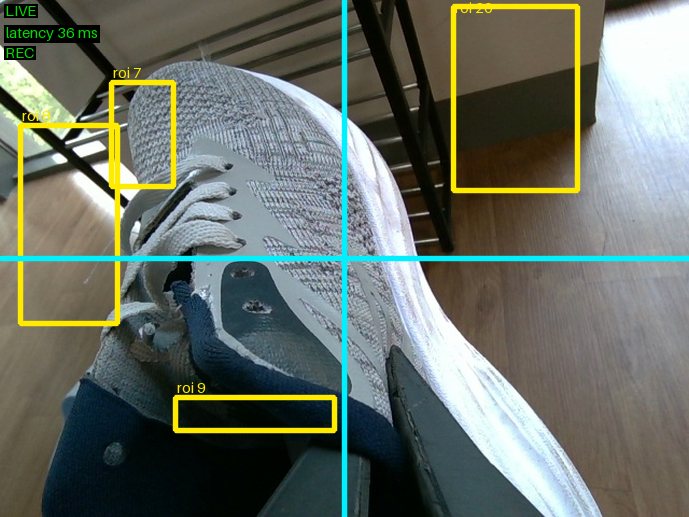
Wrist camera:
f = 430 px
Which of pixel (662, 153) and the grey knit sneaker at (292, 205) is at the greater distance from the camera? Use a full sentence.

In terms of distance to the camera, between pixel (662, 153) and the grey knit sneaker at (292, 205) the larger belongs to pixel (662, 153).

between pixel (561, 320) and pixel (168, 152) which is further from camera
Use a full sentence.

Of pixel (561, 320) and pixel (168, 152), the camera is farther from pixel (561, 320).

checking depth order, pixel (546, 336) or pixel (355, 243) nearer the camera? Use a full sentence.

Between pixel (546, 336) and pixel (355, 243), the one that comes first in depth is pixel (355, 243).

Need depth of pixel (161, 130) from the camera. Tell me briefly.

The camera sees pixel (161, 130) at a depth of 16.8 cm.

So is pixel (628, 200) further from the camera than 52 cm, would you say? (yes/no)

Yes

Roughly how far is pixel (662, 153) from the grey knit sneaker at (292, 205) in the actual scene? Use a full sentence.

The distance of pixel (662, 153) from the grey knit sneaker at (292, 205) is about 77.2 cm.

